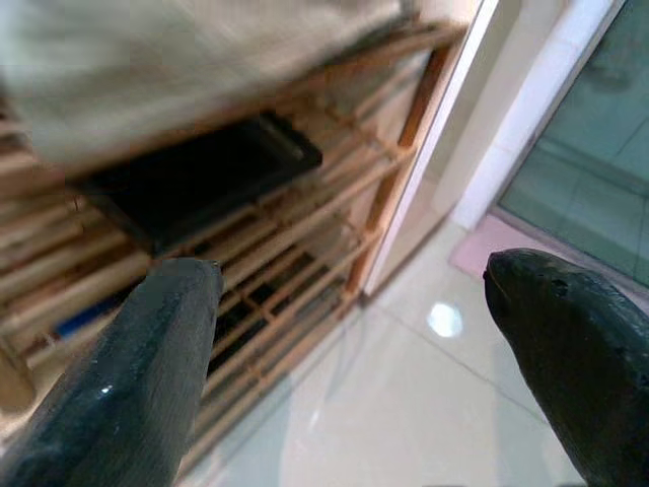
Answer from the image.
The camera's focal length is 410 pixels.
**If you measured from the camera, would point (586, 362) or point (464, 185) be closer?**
point (586, 362)

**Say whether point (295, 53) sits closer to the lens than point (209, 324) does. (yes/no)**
no

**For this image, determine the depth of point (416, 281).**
1.052 m

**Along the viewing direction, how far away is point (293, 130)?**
0.531 m

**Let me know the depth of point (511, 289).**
0.088 m

